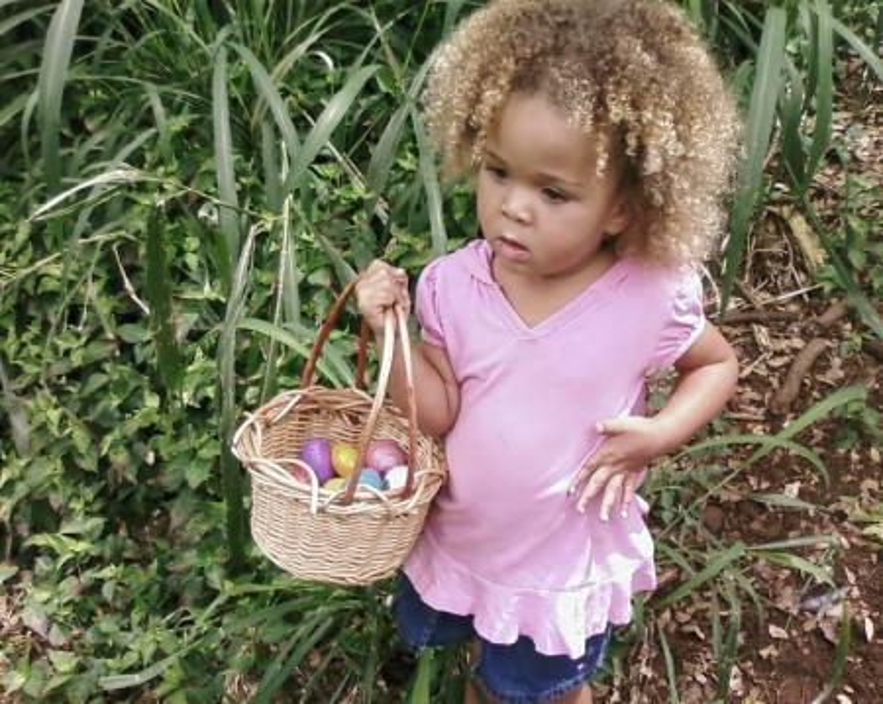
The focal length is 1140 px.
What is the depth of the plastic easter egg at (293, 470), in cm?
159.4
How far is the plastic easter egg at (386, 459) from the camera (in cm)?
164.5
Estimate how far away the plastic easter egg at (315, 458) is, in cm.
164.9
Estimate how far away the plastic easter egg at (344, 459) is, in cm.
164.8
